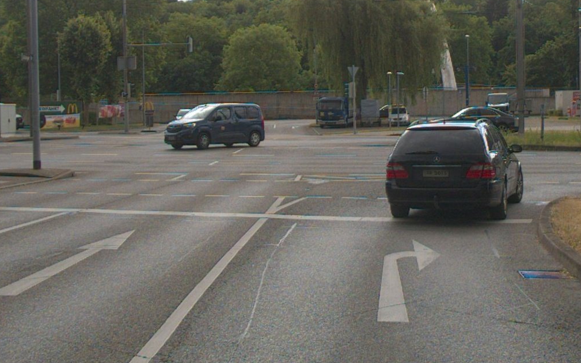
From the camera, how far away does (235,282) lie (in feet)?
29.2

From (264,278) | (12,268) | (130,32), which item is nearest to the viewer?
(264,278)

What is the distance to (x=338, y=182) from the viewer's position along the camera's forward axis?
21.7m

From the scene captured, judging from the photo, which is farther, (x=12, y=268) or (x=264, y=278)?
(x=12, y=268)

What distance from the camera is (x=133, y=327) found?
6889 mm

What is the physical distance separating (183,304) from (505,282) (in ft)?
10.5

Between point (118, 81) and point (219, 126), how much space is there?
43023mm

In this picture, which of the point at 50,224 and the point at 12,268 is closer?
the point at 12,268

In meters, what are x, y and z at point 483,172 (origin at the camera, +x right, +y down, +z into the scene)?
(2.77, -0.12, 13.21)

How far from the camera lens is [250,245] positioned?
1163 centimetres

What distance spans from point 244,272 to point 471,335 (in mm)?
3368

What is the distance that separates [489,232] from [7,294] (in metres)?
6.83

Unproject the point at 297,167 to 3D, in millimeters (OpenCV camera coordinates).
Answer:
(221, -379, 27114)

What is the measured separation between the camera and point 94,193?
19445 mm

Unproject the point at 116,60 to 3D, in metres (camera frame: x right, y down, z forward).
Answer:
(-14.64, -9.76, 78.74)

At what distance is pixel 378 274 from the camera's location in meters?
9.39

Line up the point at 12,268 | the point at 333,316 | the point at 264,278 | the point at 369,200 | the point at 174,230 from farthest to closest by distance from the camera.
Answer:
the point at 369,200, the point at 174,230, the point at 12,268, the point at 264,278, the point at 333,316

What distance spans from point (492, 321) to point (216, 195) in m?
12.1

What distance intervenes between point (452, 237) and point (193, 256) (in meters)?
3.64

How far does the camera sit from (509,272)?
9.64 m

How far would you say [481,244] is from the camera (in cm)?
1169

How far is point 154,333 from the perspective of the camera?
22.2 ft

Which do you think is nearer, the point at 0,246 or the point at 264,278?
the point at 264,278
